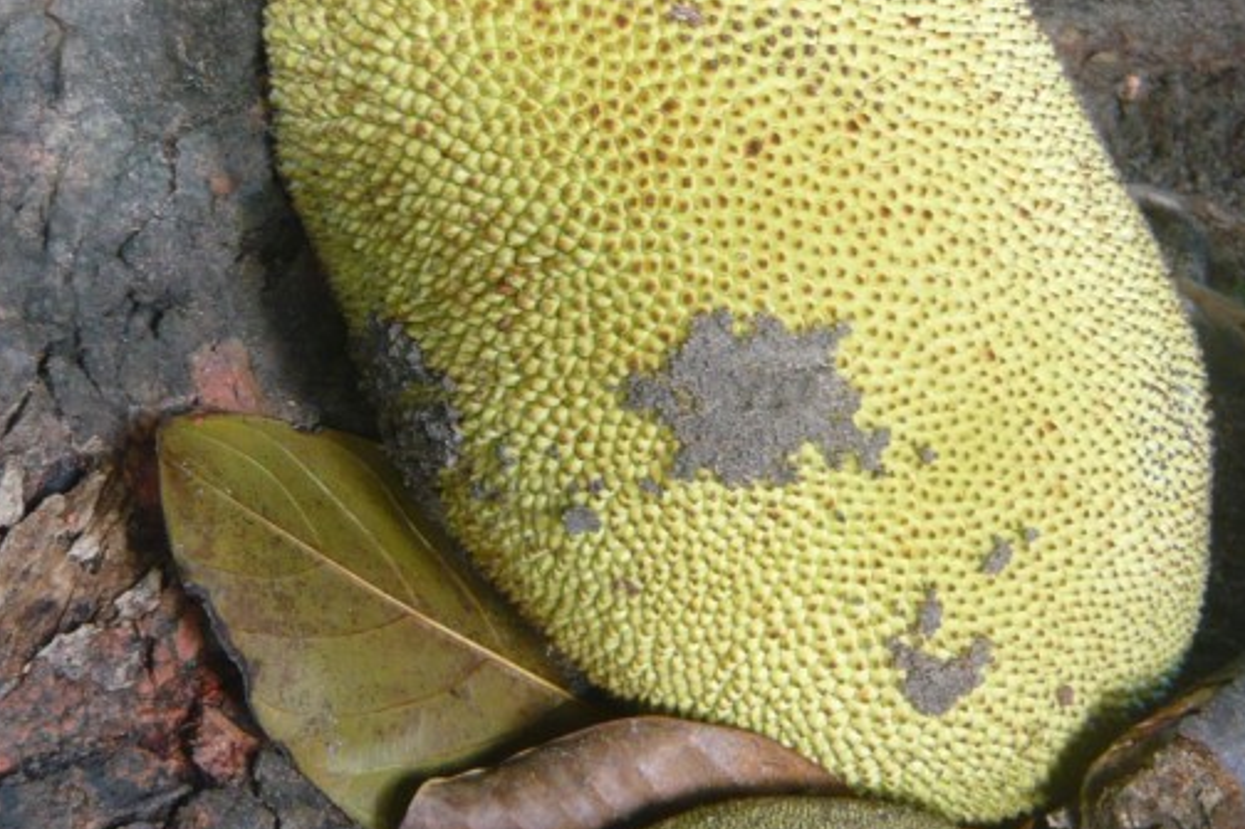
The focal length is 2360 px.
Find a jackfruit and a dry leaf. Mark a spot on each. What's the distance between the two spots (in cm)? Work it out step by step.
Jackfruit: pixel (723, 256), depth ≈ 65.2 cm
Dry leaf: pixel (602, 788), depth ≈ 69.4 cm
Difference across the image ≈ 15.9 cm
Depth difference = 69.4 - 65.2 = 4.2 cm
Straight-line distance = √(difference across the image² + depth difference²) = √(15.9² + 4.2²) = 16.4 cm
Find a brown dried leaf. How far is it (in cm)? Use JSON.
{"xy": [350, 612], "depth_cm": 71.0}
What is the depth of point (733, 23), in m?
0.659
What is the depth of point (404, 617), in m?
0.718
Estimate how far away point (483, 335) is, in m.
0.687
